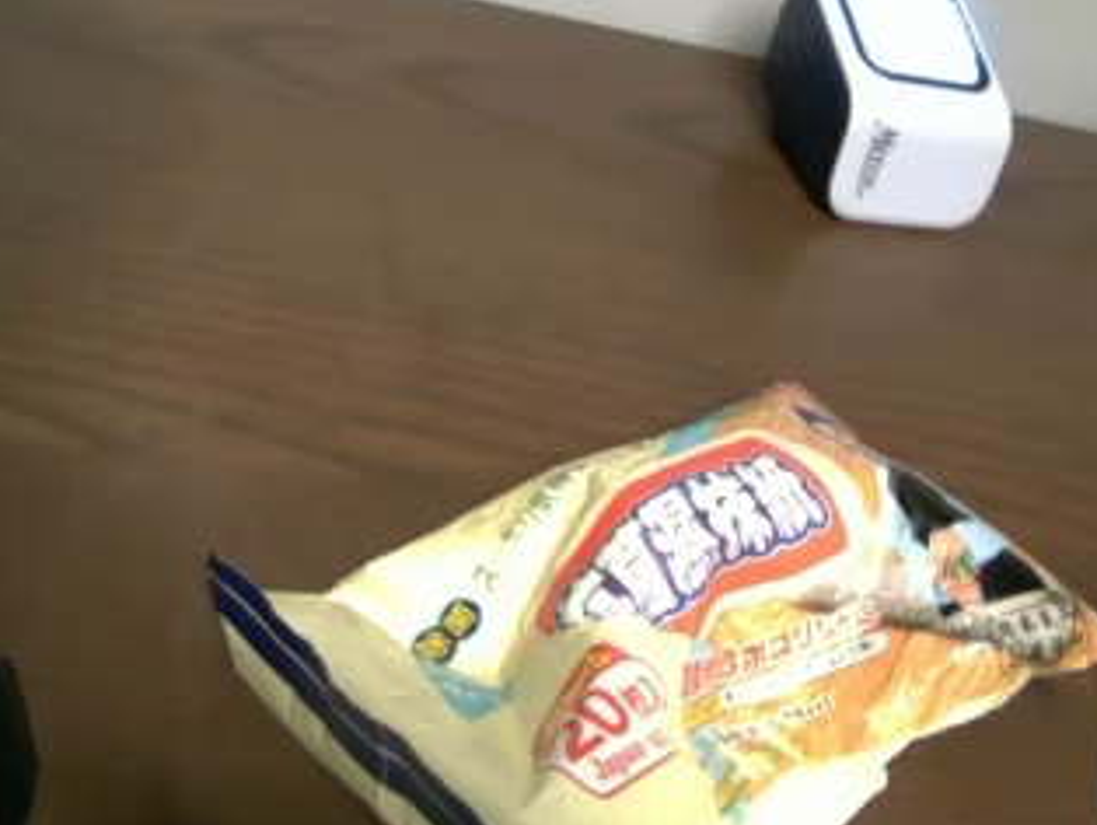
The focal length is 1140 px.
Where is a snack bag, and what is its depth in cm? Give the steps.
Location: (759, 630)
Edges: (339, 776), (1033, 561)
Apparent size = sqrt((1033 - 339)^2 + (776 - 561)^2) = 727 px
Physical size: about 17.7 cm
Depth = focal length * physical size / apparent size = 1140 * 17.7 / 727 = 27.8 cm
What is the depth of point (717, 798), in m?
0.223
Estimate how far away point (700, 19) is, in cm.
61.9
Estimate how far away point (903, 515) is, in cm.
28.7
